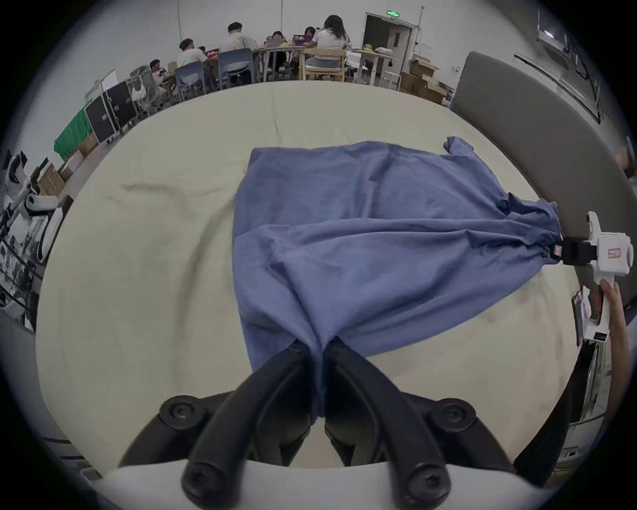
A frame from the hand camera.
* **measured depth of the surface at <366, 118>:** 0.414 m
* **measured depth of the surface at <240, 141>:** 0.318 m
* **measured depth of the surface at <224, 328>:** 0.160 m
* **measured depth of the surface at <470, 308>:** 0.178 m
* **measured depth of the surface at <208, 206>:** 0.229 m
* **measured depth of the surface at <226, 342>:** 0.154 m
